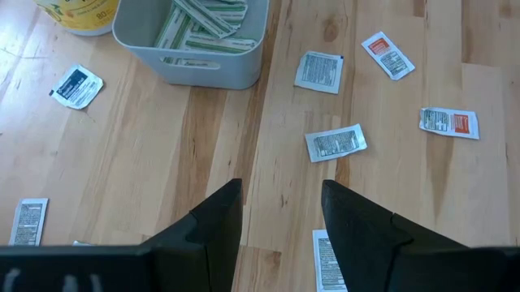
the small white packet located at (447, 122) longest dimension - 6.3 centimeters
